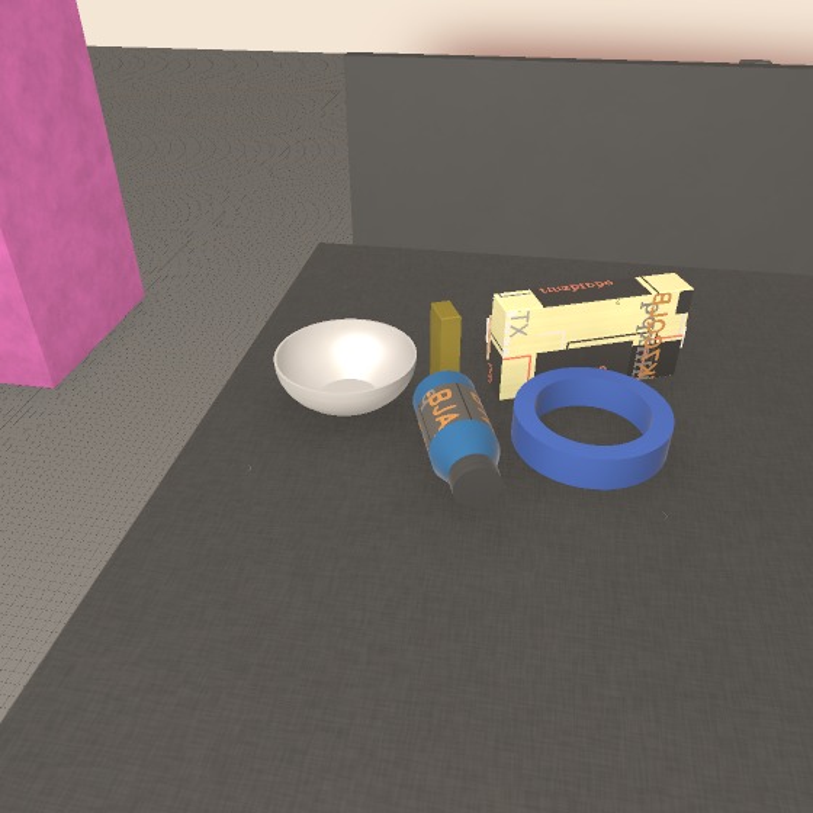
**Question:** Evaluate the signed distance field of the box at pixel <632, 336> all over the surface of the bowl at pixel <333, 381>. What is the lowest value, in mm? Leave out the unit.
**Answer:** 56

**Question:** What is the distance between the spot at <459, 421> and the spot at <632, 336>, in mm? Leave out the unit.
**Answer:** 166

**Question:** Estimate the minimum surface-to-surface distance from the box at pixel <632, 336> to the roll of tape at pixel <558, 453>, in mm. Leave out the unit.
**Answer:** 4

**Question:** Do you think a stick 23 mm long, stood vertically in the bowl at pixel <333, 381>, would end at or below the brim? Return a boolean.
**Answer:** true

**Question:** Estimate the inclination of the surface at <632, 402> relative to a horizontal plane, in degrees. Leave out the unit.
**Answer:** 89

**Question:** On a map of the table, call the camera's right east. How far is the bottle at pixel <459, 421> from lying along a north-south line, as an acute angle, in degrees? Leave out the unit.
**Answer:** 10

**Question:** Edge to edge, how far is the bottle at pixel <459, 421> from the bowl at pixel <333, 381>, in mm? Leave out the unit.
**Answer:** 9

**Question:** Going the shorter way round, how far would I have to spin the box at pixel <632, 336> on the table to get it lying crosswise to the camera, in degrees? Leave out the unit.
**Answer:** 13

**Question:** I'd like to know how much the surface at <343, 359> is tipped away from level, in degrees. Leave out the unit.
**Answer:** 41

